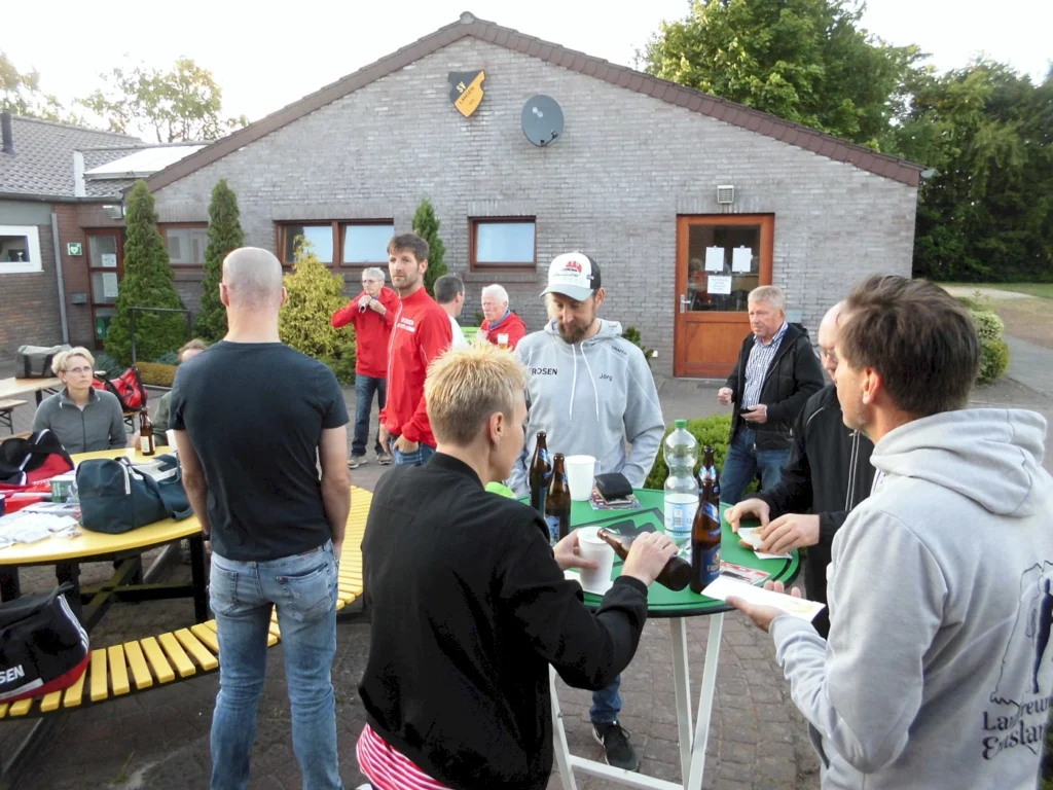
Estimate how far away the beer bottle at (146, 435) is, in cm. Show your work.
Edges: (145, 410), (145, 454)
True span ≈ 22.6 cm
Span in pixels = 454 - 410 = 44 px
Focal length ≈ 790 px
Depth = focal length * true span / span in pixels = 790 * 22.6 / 44 = 405.8 cm
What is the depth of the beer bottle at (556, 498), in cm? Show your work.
Edges: (559, 453), (557, 543)
True span ≈ 23.6 cm
Span in pixels = sqrt((559 - 557)^2 + (543 - 453)^2) = 90 px
Depth = focal length * true span / span in pixels = 790 * 23.6 / 90 = 207.2 cm
